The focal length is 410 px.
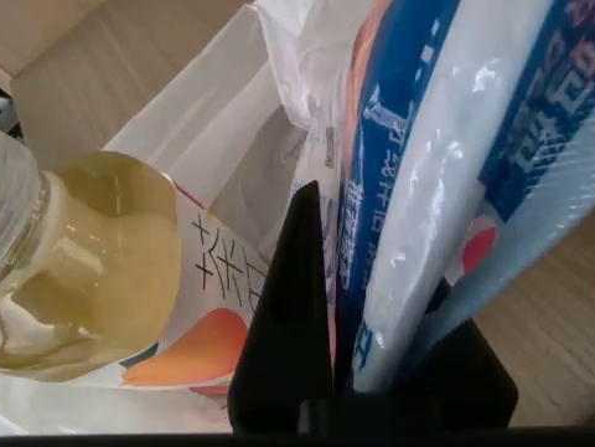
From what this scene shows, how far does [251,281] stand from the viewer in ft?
0.49

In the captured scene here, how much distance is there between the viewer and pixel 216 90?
30.1 centimetres

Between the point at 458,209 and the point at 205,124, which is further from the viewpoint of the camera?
the point at 205,124

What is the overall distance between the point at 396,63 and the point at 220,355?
0.11 m

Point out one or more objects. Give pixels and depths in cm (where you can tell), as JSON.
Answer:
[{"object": "packet", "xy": [492, 162]}, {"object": "bottle", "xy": [71, 273], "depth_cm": 9.7}]

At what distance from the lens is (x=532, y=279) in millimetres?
193

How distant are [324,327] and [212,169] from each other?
0.21 metres

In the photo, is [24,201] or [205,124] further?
[205,124]

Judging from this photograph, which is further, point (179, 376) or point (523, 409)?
point (523, 409)

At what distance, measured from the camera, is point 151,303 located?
0.11 meters

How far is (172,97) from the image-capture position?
0.30m

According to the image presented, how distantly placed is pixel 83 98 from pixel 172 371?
363 millimetres

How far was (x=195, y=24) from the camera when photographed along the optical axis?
0.39 meters

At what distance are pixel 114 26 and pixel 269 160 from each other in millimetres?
298

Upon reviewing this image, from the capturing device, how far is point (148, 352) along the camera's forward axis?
11.5 cm

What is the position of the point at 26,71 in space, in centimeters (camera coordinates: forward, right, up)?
(47.5, -31.6, 17.7)

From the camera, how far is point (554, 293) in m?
0.19

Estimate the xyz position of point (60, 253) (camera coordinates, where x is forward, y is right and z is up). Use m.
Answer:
(0.094, -0.055, -0.007)
